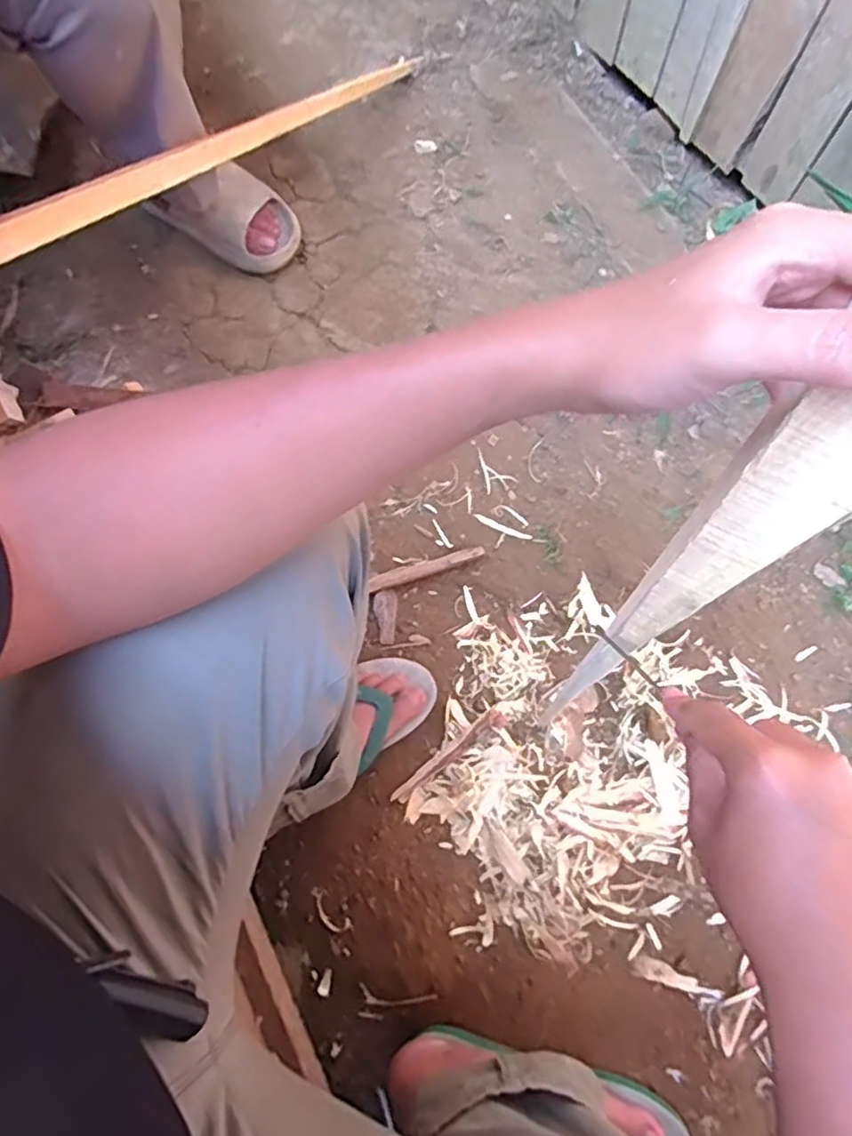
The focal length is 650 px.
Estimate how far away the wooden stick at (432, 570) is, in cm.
81.6
